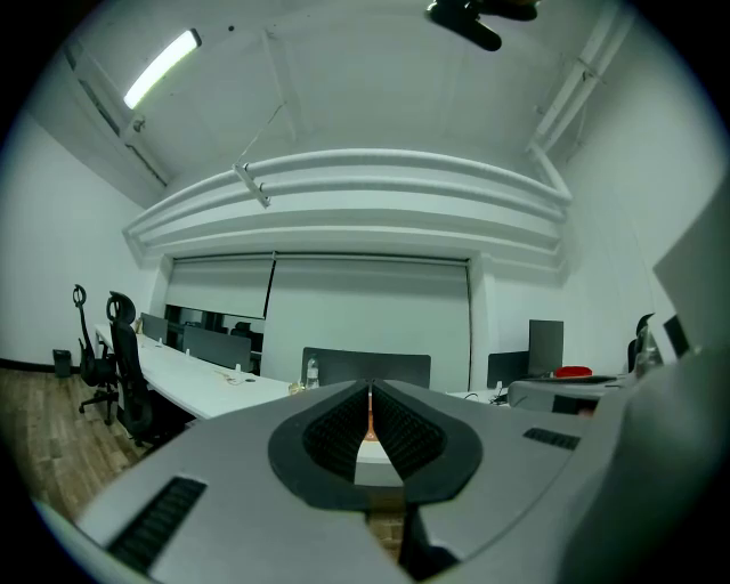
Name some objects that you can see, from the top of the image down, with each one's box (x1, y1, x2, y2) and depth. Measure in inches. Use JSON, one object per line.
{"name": "white roller blind", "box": [261, 259, 470, 391], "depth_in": 56.0}
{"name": "black office chair", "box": [230, 322, 250, 338], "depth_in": 57.9}
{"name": "clear plastic bottle", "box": [306, 355, 319, 390], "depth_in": 38.1}

